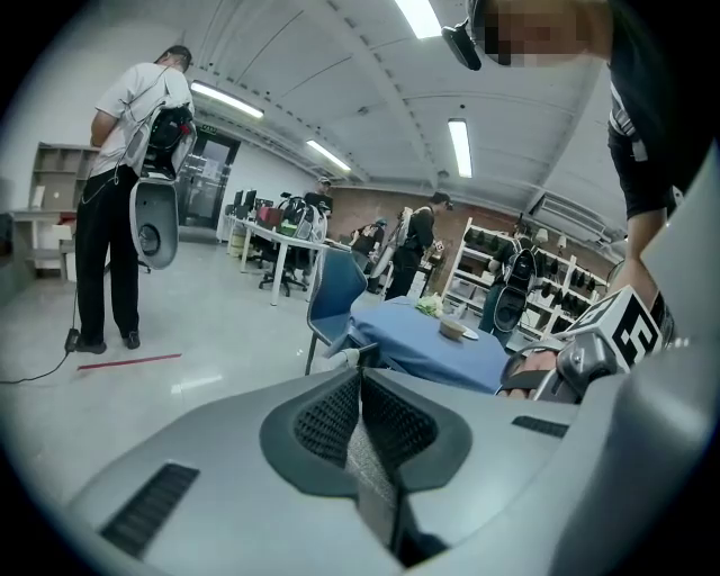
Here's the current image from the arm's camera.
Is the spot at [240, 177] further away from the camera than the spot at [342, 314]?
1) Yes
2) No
1

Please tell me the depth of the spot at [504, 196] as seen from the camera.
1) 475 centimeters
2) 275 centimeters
2

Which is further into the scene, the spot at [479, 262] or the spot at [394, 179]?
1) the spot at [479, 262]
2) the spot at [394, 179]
2

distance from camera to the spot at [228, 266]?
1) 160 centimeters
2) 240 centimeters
2

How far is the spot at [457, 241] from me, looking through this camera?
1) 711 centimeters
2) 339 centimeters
2

